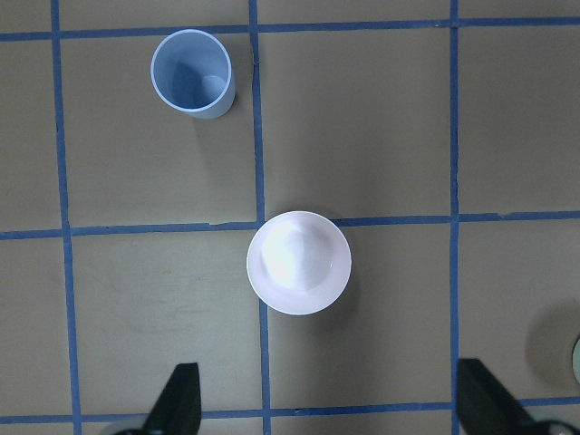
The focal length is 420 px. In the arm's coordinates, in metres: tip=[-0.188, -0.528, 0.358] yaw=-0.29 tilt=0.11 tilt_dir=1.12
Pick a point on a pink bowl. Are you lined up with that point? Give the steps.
Pink bowl: pixel (299, 263)
Where the gripper would land: (300, 264)
Gap right in the picture ≈ -0.002 m
Gap up in the picture ≈ 0.002 m
Picture right, in the arm's axes = (cos(yaw), sin(yaw)) = (cos(-0.29), sin(-0.29)) = (0.958, -0.286)
Picture up, in the arm's axes = (-sin(yaw), cos(yaw)) = (0.286, 0.958)
Move = gap right × picture right + gap up × picture up = -0.002 × (0.958, -0.286) + 0.002 × (0.286, 0.958) = (-0.001, 0.002) m
Goal = tip + move = (-0.188, -0.528) + (-0.001, 0.002) = (-0.189, -0.526) m
Length of the move = √((-0.001)² + 0.002²) = 0.002 m
Lined up (within 0.02 m)? 0.002 < 0.02, so yes
